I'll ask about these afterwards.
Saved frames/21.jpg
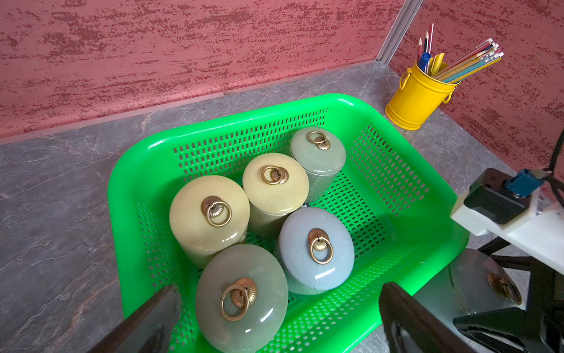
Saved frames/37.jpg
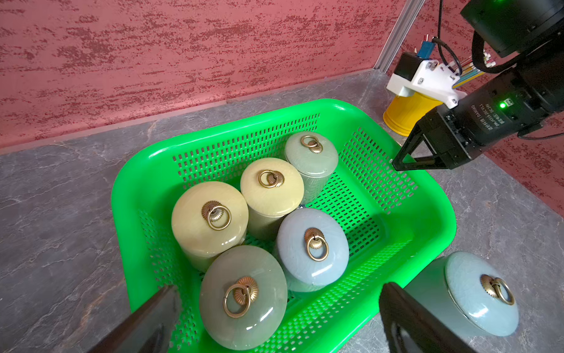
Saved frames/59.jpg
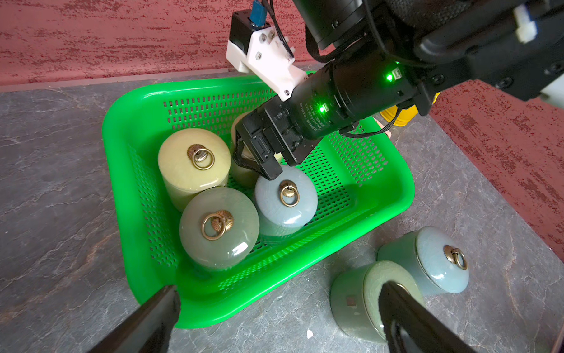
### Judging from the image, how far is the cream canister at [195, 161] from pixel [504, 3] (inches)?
Measured point to point, the cream canister at [195, 161] and pixel [504, 3] are 9.8 in apart.

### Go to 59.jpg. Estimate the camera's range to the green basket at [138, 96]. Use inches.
The depth of the green basket at [138, 96] is 10.0 in.

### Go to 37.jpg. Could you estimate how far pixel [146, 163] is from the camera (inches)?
The estimated depth of pixel [146, 163] from the camera is 9.5 in.

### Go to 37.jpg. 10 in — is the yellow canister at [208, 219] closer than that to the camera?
Yes.

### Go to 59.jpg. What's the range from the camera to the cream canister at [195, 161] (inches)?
Measured from the camera, the cream canister at [195, 161] is 9.1 in away.

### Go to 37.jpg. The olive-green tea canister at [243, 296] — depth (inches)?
The camera depth at the olive-green tea canister at [243, 296] is 7.2 in.

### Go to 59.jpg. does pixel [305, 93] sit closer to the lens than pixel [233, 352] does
Yes.

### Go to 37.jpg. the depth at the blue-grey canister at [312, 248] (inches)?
The blue-grey canister at [312, 248] lies at roughly 8.7 in from the camera.

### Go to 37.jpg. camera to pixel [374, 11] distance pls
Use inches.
Along the camera's viewing axis, pixel [374, 11] is 22.0 in out.

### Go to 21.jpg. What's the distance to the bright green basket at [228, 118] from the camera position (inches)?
The depth of the bright green basket at [228, 118] is 11.0 in.

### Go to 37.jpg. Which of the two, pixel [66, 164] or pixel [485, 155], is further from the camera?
Between pixel [66, 164] and pixel [485, 155], the one lying at greater depth is pixel [485, 155].

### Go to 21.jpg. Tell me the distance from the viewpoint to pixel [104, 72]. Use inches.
The picture puts pixel [104, 72] at a depth of 13.5 in.

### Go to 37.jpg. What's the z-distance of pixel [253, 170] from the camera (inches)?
Looking through the camera, pixel [253, 170] is about 10.6 in away.

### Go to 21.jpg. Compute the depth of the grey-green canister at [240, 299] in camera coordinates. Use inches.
The grey-green canister at [240, 299] lies at roughly 6.8 in from the camera.

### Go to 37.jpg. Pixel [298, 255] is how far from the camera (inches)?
Pixel [298, 255] lies at roughly 8.6 in from the camera.

